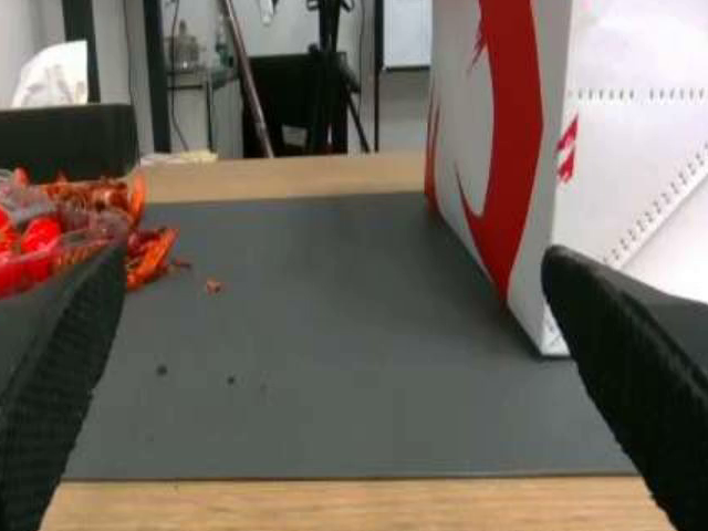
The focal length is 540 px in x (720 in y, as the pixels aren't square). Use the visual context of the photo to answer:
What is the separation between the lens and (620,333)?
0.351 feet

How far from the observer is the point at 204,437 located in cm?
22.6

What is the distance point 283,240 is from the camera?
44.7 cm

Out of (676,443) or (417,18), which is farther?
(417,18)

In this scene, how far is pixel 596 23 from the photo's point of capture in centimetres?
22.5

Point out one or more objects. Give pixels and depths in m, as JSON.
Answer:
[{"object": "bag", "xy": [639, 62], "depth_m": 0.229}]

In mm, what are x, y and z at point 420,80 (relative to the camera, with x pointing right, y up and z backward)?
(330, 703, -2773)

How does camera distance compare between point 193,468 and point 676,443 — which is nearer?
point 676,443

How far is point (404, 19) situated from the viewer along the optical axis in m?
2.528

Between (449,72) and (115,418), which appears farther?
(449,72)

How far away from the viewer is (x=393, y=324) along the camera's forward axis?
319mm

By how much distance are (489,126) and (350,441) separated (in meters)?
0.167

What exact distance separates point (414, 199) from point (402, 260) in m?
0.159

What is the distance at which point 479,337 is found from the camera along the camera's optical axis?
0.308m

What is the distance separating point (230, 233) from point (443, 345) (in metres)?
0.234

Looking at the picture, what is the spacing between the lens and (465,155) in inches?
14.65

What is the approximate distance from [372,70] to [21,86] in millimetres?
2101

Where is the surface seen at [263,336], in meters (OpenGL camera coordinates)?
(-0.052, -0.031, -0.305)
